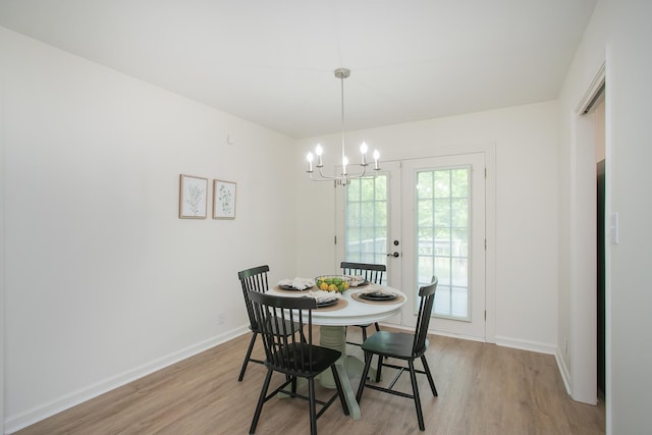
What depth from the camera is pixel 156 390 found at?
2594mm

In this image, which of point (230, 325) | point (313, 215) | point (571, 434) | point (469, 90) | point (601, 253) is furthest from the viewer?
point (313, 215)

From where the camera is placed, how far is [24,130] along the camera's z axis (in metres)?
2.18

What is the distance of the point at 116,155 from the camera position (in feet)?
8.75

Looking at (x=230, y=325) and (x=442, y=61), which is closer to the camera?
(x=442, y=61)

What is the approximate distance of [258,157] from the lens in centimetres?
418

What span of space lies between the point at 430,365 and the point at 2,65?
3926mm

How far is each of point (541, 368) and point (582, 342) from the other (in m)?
0.76

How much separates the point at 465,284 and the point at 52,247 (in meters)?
3.80

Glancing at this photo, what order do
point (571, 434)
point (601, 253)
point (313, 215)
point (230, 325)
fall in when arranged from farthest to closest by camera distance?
1. point (313, 215)
2. point (230, 325)
3. point (601, 253)
4. point (571, 434)

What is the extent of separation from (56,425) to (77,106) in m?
2.19

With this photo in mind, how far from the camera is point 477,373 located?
9.46ft

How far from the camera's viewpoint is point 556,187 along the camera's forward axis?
331 cm

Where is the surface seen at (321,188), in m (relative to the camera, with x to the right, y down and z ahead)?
(-0.07, -0.40, 4.69)

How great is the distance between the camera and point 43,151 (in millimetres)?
2262

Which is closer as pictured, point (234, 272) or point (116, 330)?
point (116, 330)

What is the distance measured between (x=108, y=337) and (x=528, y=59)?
12.8 ft

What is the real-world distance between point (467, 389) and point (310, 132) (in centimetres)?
346

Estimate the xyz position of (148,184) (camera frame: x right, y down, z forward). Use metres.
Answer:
(-1.56, -0.29, 2.91)

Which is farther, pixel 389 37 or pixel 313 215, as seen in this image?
pixel 313 215

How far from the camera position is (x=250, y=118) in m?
3.92

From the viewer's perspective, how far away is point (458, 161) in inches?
149

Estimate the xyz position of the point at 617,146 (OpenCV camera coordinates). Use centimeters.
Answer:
(128, -31, 144)
